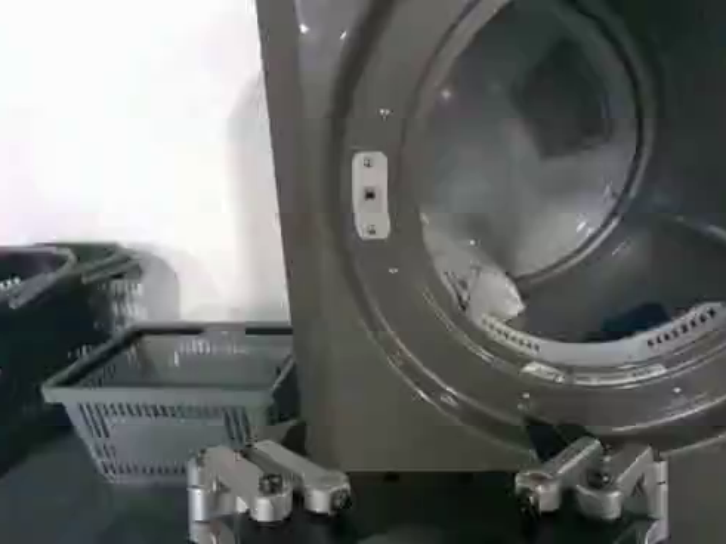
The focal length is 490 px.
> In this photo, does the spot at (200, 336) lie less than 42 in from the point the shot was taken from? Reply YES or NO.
YES
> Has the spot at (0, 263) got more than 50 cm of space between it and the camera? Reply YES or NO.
YES
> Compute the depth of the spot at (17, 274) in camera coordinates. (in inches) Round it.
26 in.
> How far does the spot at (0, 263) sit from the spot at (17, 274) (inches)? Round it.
Best guess: 1 in.
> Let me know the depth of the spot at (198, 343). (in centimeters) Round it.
66 cm or so.
